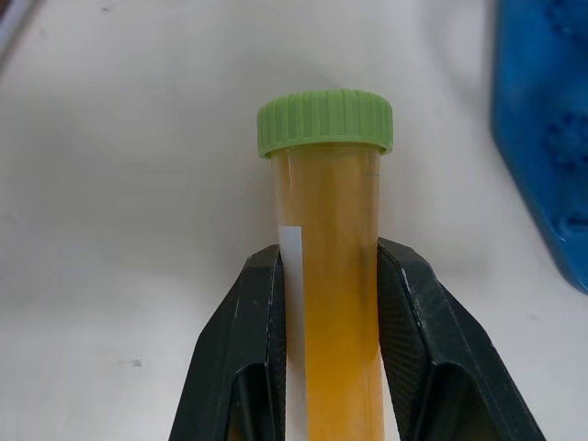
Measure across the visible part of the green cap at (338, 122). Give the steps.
Actual size ≈ 3.2 cm
Opposite edges: (258, 125), (392, 120)
Size in the image = √((392 - 258)² + (125 - 120)²) = 134 px
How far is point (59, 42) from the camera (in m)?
0.11
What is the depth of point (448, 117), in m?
0.11
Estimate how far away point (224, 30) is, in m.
0.11
